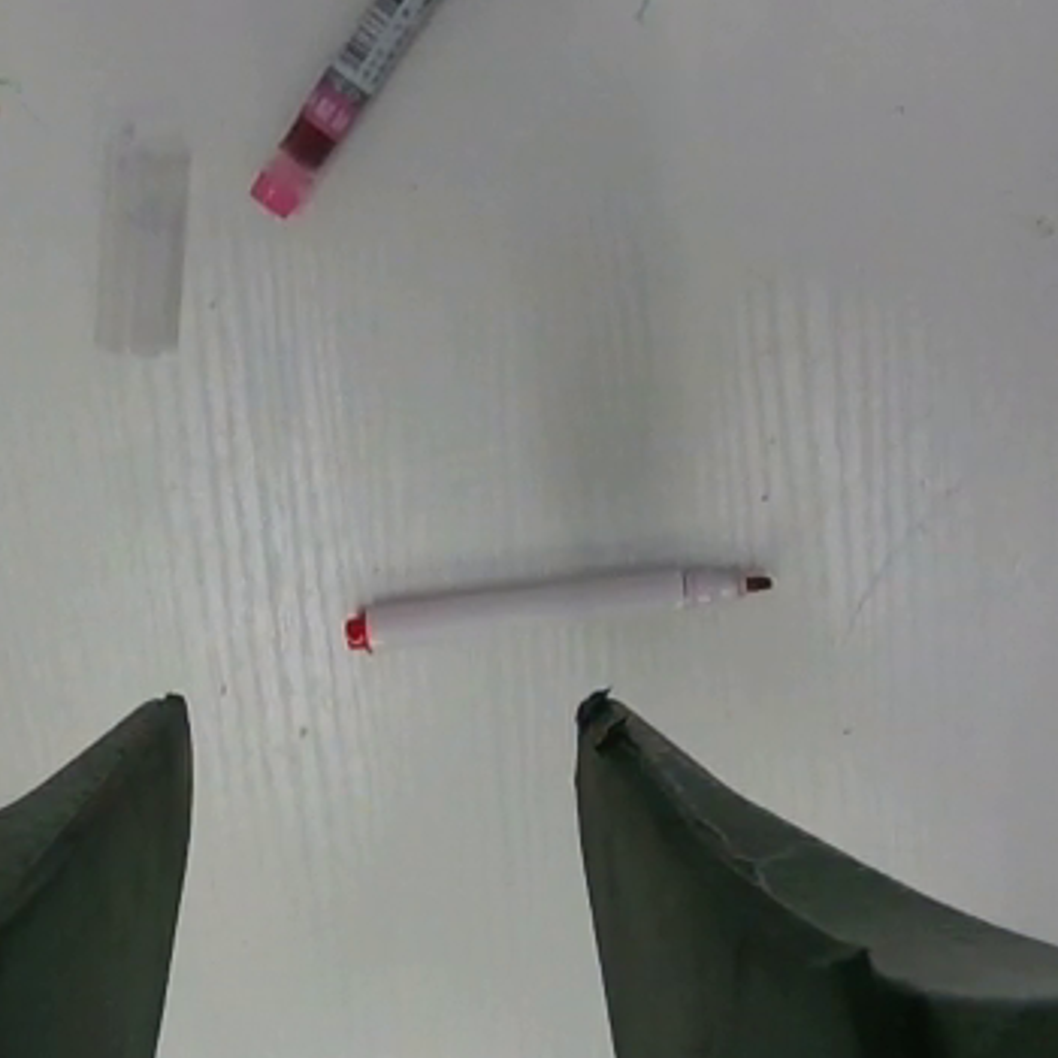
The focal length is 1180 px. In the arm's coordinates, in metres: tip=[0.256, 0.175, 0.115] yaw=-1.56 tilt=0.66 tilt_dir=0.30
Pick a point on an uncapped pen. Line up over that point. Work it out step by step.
Uncapped pen: at (554, 600)
Spot straight below the gripper: (489, 535)
Offset right in the picture ≈ 0.014 m
Offset up in the picture ≈ -0.013 m
Picture right, in the arm's axes = (cos(yaw), sin(yaw)) = (cos(-1.56), sin(-1.56)) = (0.011, -1.000)
Picture up, in the arm's axes = (-sin(yaw), cos(yaw)) = (1.000, 0.011)
Move = offset right * picture right + offset up * picture up = 0.014 * (0.011, -1.000) + (-0.013) * (1.000, 0.011) = (-0.013, -0.014) m
Target = tip + move = (0.256, 0.175) + (-0.013, -0.014) = (0.243, 0.161) m
Distance to move = sqrt((-0.013)^2 + (-0.014)^2) = 0.019 m
Lined up before the move (within 0.02 m)? 0.019 < 0.02, so yes
